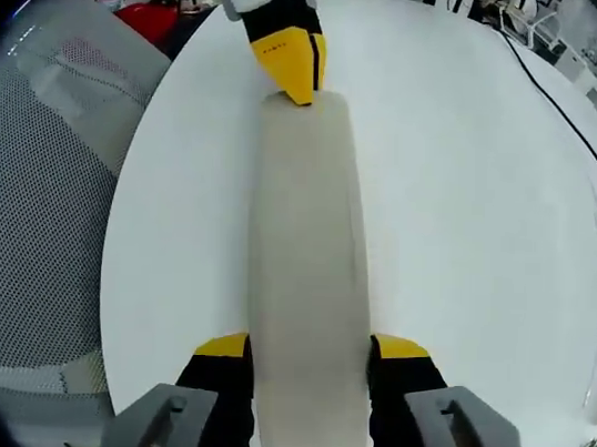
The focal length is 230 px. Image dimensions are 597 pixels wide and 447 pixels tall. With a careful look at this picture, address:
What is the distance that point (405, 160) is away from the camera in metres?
0.149

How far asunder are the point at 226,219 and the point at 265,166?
0.048 metres

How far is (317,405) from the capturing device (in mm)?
83

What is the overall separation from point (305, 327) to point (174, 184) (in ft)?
0.456

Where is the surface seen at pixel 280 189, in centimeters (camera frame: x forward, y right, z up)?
(11.6, -0.9, 1.7)

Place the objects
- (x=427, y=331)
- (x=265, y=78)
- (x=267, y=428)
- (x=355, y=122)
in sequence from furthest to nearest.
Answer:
(x=265, y=78) → (x=355, y=122) → (x=427, y=331) → (x=267, y=428)

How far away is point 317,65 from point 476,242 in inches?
6.18

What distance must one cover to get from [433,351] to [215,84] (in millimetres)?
283

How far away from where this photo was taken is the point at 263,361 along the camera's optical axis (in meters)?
0.091

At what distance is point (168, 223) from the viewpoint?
0.493 feet

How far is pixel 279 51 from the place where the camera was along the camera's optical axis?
0.102 meters

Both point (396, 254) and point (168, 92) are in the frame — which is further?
point (168, 92)

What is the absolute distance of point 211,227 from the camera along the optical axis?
145 millimetres

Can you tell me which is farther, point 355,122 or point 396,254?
point 355,122

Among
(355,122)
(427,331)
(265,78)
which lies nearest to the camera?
(427,331)

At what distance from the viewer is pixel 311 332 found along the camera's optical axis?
9.5 cm

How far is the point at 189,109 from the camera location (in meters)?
0.186

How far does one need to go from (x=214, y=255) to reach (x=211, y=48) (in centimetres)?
26.7

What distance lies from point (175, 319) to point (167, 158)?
12.8cm

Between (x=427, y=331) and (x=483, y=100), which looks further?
(x=483, y=100)

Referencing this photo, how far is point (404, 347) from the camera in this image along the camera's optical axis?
0.086 metres

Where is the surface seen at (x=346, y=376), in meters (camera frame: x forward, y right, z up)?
(0.087, 0.021, -0.069)

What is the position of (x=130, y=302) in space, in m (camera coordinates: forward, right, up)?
(0.135, -0.127, -0.057)
